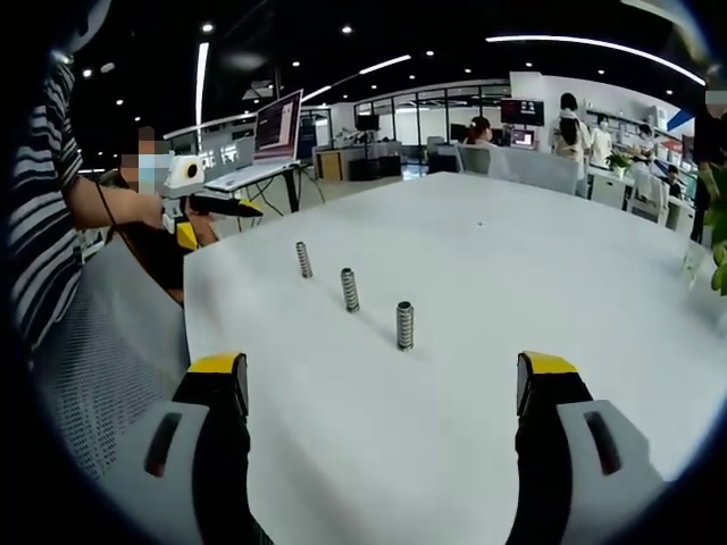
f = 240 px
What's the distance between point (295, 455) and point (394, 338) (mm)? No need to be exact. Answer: 160
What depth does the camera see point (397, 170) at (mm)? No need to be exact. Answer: 4938
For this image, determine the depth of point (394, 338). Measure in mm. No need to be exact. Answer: 252
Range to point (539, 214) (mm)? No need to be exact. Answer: 613
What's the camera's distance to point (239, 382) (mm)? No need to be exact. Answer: 77
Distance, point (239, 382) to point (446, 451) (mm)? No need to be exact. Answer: 155
